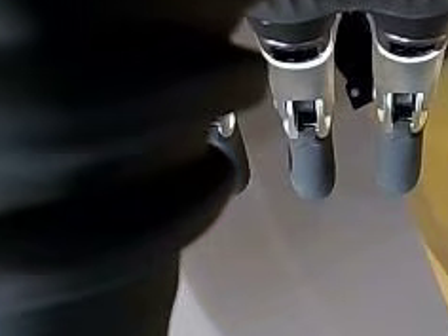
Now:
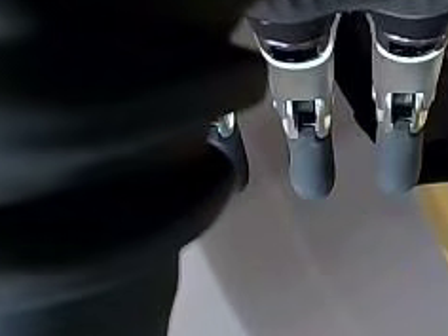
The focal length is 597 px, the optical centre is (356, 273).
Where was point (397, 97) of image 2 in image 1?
on the gripper
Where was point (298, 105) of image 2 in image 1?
on the gripper
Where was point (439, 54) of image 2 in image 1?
on the gripper
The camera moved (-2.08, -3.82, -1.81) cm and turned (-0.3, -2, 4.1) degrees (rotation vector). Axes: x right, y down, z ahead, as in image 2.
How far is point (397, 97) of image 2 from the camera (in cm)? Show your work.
Same point in image 1: it moves with the camera, so can't triangulate
Estimated depth ≈ 16.2 cm
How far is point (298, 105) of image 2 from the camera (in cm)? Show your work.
Same point in image 1: it moves with the camera, so can't triangulate
Estimated depth ≈ 16.5 cm
